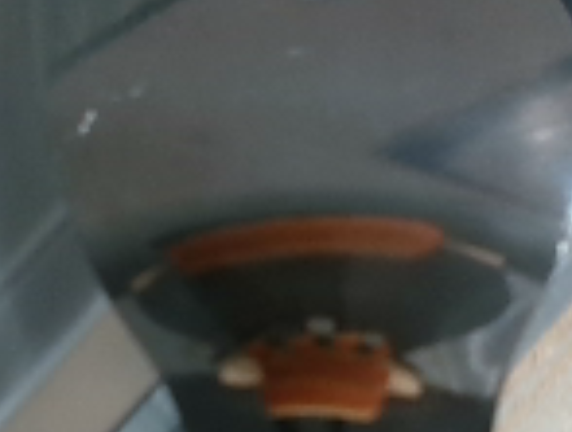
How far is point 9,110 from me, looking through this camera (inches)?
5 in.
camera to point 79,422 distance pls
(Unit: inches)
5 in.
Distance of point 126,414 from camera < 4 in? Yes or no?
No.
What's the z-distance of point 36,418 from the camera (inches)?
5 in.
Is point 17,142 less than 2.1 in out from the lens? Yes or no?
No.
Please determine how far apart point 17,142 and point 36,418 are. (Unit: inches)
1 in.
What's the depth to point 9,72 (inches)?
5 in.
